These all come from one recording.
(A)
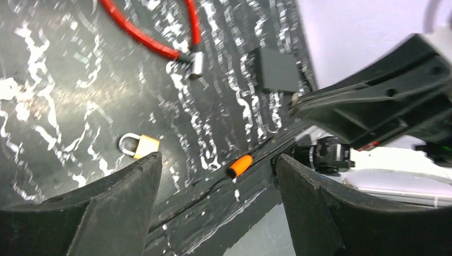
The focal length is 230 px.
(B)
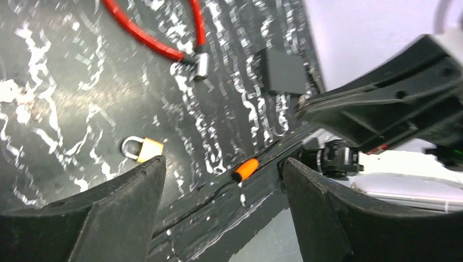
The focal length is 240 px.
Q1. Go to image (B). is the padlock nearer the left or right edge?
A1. left

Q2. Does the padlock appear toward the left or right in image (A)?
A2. left

